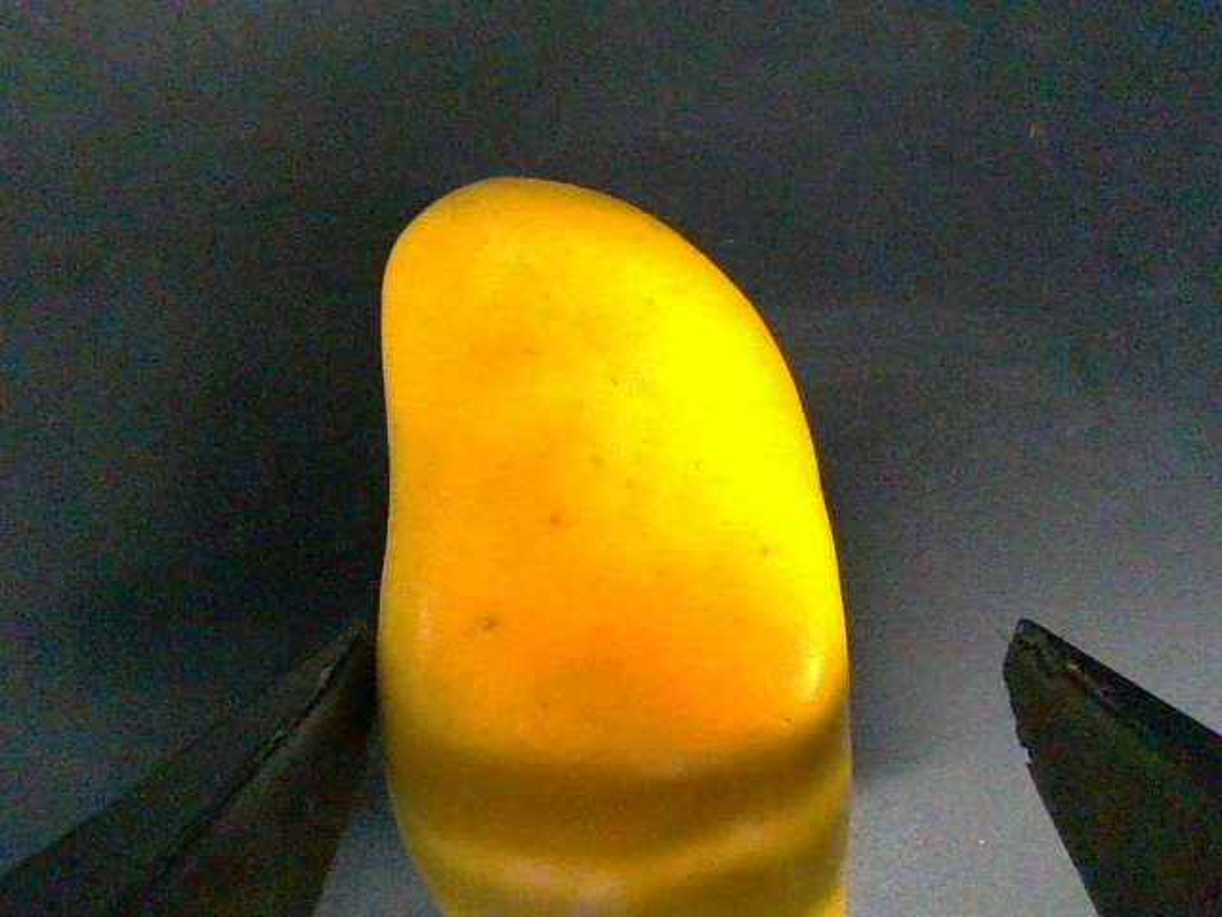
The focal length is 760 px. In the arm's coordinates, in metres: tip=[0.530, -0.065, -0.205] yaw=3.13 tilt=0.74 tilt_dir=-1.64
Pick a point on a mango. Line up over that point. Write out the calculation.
Mango: at (611, 554)
Going straight down, the gripper lands at: (671, 637)
Gap right in the image ≈ -0.009 m
Gap up in the image ≈ 0.008 m
Image right, in the arm's axes = (cos(yaw), sin(yaw)) = (cos(3.13), sin(3.13)) = (-1.000, 0.012)
Image up, in the arm's axes = (-sin(yaw), cos(yaw)) = (-0.012, -1.000)
Move = gap right × image right + gap up × image up = -0.009 × (-1.000, 0.012) + 0.008 × (-0.012, -1.000) = (0.009, -0.008) m
New position = tip + move = (0.530, -0.065) + (0.009, -0.008) = (0.539, -0.073) m
Length of the move = √(0.009² + (-0.008)²) = 0.012 m
Already lined up (within 0.02 m)? 0.012 < 0.02, so yes
